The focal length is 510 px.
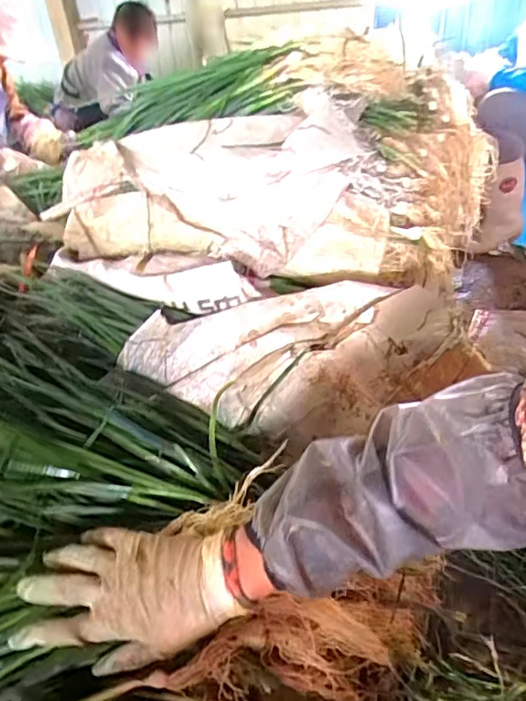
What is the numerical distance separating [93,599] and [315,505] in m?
0.194

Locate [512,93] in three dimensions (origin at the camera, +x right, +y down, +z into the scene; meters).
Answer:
(0.733, -0.757, 1.487)

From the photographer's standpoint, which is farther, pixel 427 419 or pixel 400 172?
pixel 400 172

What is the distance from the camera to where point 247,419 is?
548 mm

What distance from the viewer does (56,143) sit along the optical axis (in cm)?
180.0

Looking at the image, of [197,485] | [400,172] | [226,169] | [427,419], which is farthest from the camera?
[400,172]

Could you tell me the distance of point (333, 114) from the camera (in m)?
0.660

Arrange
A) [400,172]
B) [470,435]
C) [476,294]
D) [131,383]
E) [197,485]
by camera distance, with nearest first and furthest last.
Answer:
[470,435]
[197,485]
[131,383]
[400,172]
[476,294]

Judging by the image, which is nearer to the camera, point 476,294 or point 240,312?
point 240,312

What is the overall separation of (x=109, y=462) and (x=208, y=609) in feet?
0.538

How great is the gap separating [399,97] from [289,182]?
0.302m

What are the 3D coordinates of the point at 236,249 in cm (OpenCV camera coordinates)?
(-3.4, -13.1, 65.1)

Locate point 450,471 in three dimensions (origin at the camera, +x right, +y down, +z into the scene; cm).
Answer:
(12.2, 7.9, 32.8)

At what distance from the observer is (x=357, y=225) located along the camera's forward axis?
25.83 inches

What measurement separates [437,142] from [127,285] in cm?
51.9

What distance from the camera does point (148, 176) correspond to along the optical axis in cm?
70.4

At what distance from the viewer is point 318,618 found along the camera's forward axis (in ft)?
1.428

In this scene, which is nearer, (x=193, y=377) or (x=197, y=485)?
(x=197, y=485)

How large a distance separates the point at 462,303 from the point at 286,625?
49.53 inches

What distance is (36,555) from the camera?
44.4cm

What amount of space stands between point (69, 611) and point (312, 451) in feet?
0.764

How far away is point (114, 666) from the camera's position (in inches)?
15.65

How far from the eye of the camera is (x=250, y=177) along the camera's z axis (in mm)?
646
